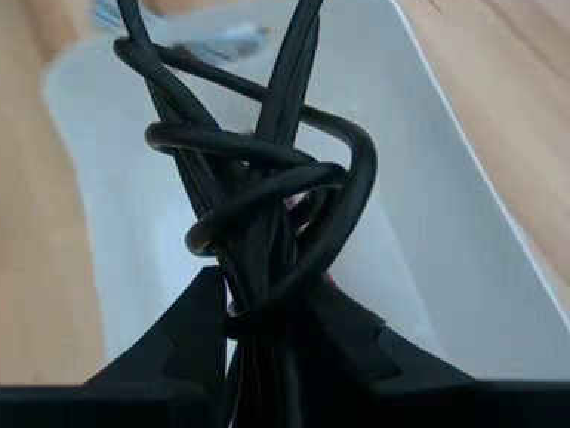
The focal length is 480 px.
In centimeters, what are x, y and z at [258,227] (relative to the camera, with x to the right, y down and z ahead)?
(-0.6, 0.3, 9.6)

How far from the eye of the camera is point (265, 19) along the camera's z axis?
28.2cm

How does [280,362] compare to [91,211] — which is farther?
[91,211]

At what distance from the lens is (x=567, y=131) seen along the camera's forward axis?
0.266 metres

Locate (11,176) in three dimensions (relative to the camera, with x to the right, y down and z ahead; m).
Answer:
(-0.150, -0.020, 0.244)

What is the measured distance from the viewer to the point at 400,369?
0.066m

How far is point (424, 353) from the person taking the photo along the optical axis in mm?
72

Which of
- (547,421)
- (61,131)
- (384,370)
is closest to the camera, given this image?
(547,421)

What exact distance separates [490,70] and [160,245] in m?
0.203

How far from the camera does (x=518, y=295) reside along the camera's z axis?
0.758 feet

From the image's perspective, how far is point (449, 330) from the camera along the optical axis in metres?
0.223

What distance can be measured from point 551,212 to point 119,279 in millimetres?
208

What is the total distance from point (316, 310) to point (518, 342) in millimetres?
170

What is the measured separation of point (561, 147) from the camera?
0.263 m

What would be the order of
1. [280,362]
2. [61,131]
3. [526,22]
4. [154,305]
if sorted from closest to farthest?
[280,362] < [154,305] < [61,131] < [526,22]

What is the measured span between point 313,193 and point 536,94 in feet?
0.726

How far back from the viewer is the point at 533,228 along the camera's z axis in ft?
0.804

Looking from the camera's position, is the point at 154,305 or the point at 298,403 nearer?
the point at 298,403

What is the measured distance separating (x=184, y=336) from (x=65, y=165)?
0.212 meters

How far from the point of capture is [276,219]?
99 mm

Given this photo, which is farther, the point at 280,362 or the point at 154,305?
the point at 154,305

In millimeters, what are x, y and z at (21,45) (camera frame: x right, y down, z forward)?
(-167, -107, 279)

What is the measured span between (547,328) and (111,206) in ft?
0.674
